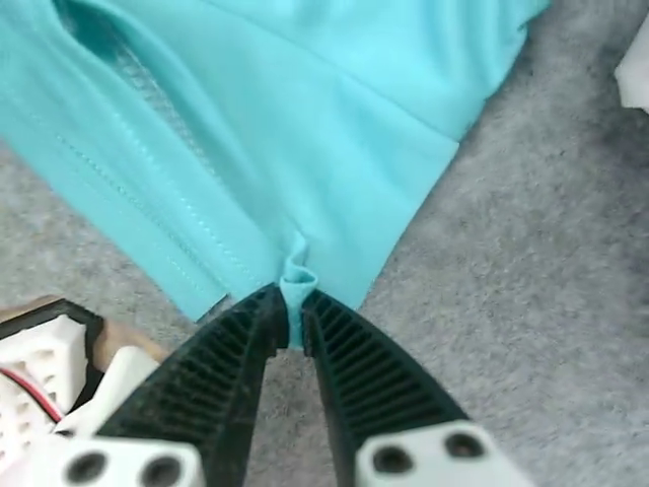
Looking at this photo, is pixel (x=143, y=311) or pixel (x=86, y=29) farther from where the picture was taken?
Answer: Pixel (x=143, y=311) is the more distant one.
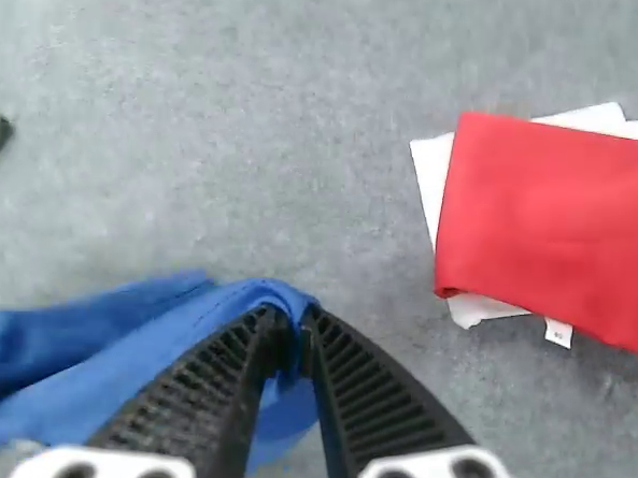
Looking at this photo, is pixel (x=467, y=209) or pixel (x=115, y=89) farther from where the picture was taken?
Answer: Pixel (x=115, y=89) is the more distant one.
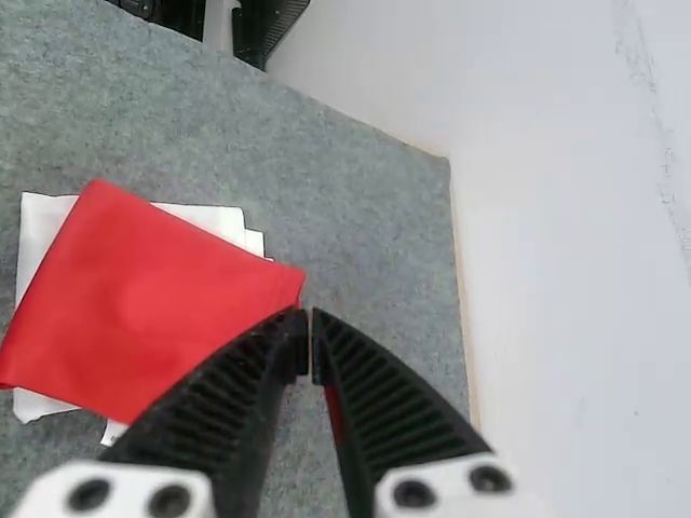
Looking at this photo, is pixel (x=668, y=58) or pixel (x=418, y=154) farther from where the picture was taken?
Answer: Pixel (x=418, y=154) is the more distant one.
